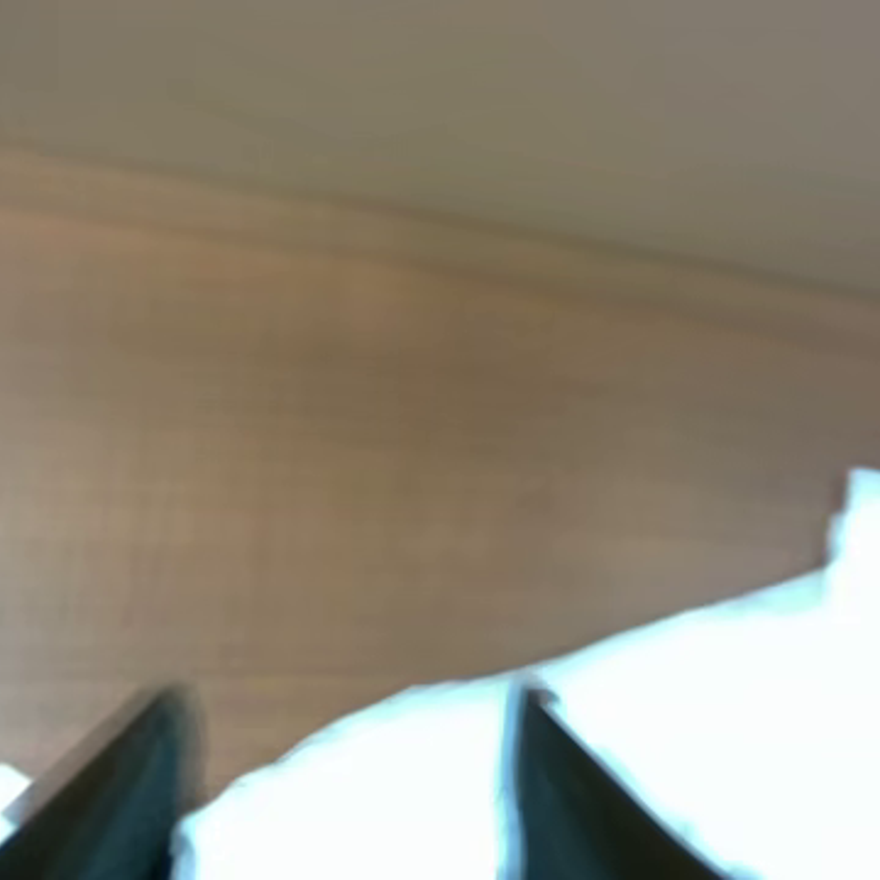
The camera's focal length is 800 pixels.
Q: After a pan to centre the white garment at (866, 722) that goes twice as far as needed, on which side of centre does the white garment at (866, 722) end up, left or right?
A: left
Q: Drag the white garment at (866, 722) horizontally toward the nearest side edge of the frame. Which of its sides is at the front, right or left?
A: right
